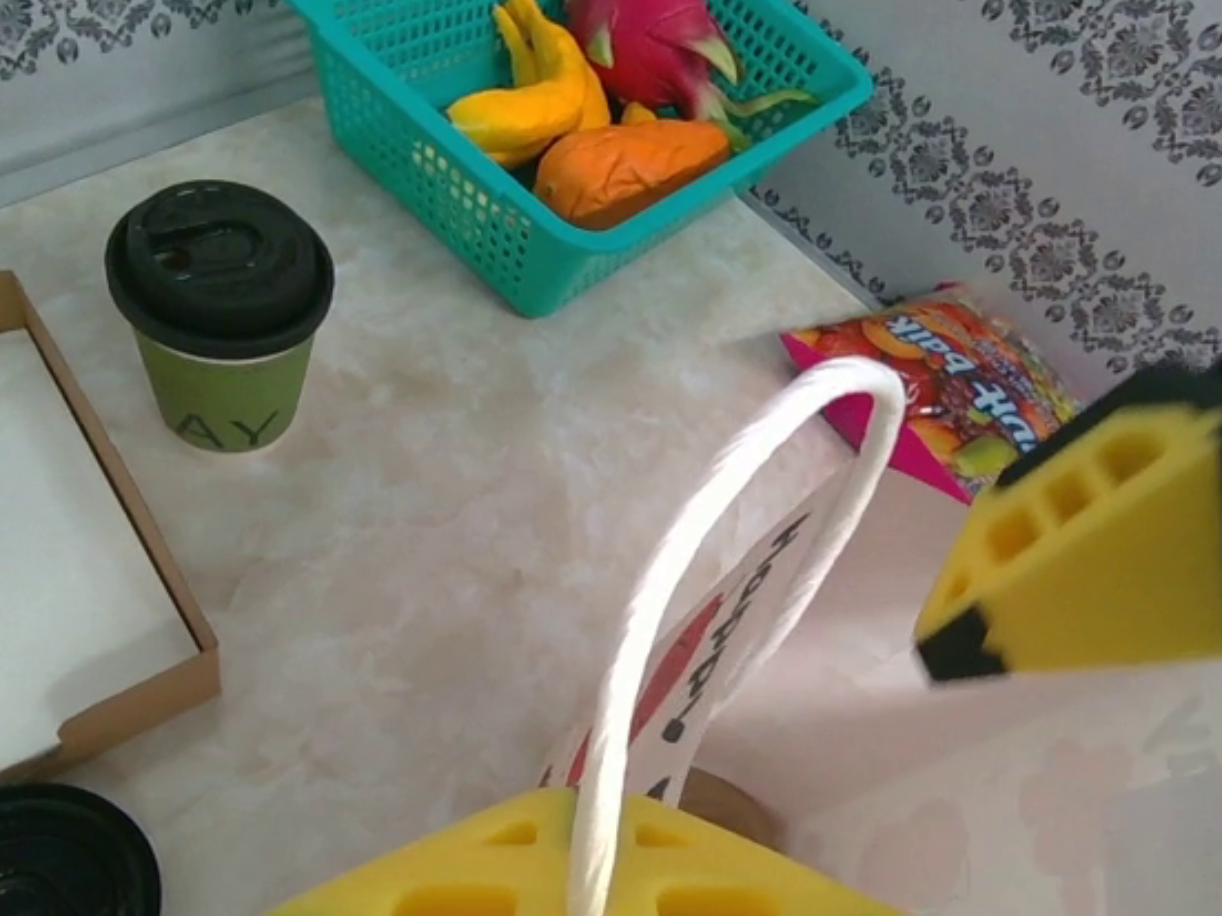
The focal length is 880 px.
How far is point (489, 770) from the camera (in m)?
0.40
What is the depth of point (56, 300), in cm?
45.2
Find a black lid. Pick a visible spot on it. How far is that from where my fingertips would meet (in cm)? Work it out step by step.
Where the fingertips would meet: pixel (587, 838), depth ≈ 9.4 cm
Black lid: pixel (218, 269), depth ≈ 34.6 cm
Ahead = object depth - fingertip depth = 34.6 - 9.4 = 25.2 cm
Right of the fingertips ≈ -14.5 cm
Down from the fingertips ≈ -13.4 cm
Straight-line distance = √(ahead² + right² + down²) = √(25.2² + (-14.5)² + (-13.4)²) = 32.0 cm
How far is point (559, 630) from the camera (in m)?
0.45
